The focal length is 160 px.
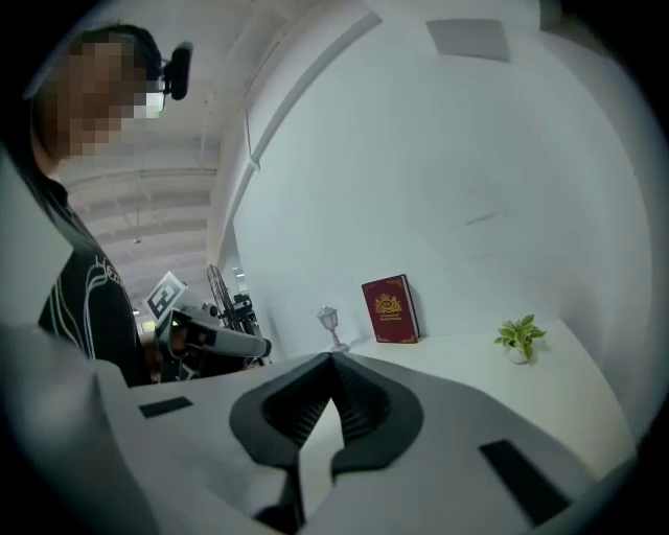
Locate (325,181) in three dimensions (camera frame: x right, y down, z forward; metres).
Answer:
(-0.039, -0.389, 0.632)

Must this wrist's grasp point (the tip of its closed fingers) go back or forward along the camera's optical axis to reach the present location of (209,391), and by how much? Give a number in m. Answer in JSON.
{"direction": "back", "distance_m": 0.059}

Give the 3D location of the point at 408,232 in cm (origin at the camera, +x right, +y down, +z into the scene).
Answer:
(22.5, -11.6, 45.0)

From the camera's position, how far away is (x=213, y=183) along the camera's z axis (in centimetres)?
221.2

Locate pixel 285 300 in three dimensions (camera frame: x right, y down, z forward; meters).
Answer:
(-0.335, 0.206, 1.049)

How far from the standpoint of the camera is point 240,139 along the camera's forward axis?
1.153 metres

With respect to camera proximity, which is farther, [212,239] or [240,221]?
[212,239]

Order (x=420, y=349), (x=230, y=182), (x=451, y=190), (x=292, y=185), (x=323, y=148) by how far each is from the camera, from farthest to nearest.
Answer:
(x=230, y=182)
(x=292, y=185)
(x=323, y=148)
(x=420, y=349)
(x=451, y=190)

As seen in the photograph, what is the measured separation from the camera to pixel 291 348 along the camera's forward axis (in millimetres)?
1152

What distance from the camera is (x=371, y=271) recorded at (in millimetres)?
562

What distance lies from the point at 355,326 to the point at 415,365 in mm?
331

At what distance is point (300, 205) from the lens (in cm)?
77.1

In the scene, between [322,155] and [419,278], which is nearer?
[419,278]

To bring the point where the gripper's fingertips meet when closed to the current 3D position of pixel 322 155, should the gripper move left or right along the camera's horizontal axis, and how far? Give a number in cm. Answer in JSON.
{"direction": "left", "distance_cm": 4.7}

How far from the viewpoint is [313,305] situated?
83.9cm

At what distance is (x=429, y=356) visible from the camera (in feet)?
1.164

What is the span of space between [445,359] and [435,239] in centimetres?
32.1

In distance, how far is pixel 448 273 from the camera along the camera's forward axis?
1.266 ft

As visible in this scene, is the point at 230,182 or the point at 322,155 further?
the point at 230,182

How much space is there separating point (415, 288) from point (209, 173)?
10.288ft

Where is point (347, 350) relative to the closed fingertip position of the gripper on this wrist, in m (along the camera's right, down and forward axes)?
(0.056, 0.249, 0.449)

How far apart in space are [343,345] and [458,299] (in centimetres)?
42.1

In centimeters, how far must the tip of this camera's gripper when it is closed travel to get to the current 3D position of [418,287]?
44.0

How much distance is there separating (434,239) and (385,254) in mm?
165

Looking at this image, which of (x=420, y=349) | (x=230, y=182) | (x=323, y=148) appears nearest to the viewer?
(x=420, y=349)

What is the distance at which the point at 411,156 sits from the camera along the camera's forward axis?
38.9cm

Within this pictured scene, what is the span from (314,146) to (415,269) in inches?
27.80
